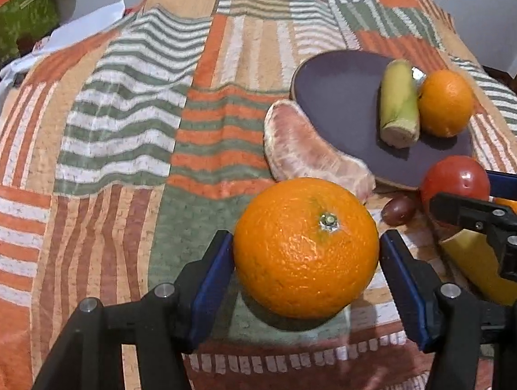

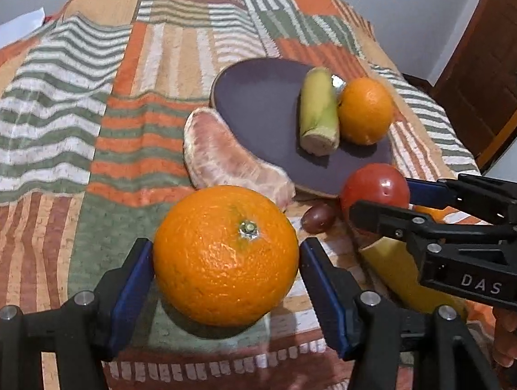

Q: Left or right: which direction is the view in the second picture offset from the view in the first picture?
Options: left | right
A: right
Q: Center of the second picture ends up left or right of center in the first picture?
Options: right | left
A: right
